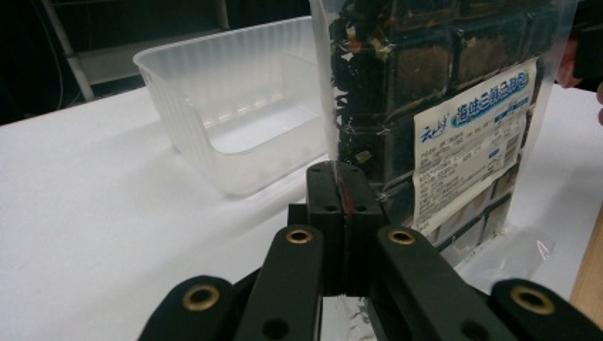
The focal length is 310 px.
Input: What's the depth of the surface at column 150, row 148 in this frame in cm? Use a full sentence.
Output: The estimated depth of the surface at column 150, row 148 from the camera is 31.7 cm.
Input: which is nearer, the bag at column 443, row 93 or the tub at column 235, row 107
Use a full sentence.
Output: Out of the bag at column 443, row 93 and the tub at column 235, row 107, closest to the camera is the bag.
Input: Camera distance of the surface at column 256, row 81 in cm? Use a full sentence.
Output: The distance between the lens and the surface at column 256, row 81 is 37.0 cm.
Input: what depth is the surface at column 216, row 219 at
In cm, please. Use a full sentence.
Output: The surface at column 216, row 219 is at a depth of 24.4 cm.
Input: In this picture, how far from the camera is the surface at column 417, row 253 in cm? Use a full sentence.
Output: The range from the camera to the surface at column 417, row 253 is 6.5 cm.
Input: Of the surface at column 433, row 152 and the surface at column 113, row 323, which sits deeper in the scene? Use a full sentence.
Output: Between the surface at column 433, row 152 and the surface at column 113, row 323, the one lying at greater depth is the surface at column 113, row 323.
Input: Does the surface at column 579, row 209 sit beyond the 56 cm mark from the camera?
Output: nope
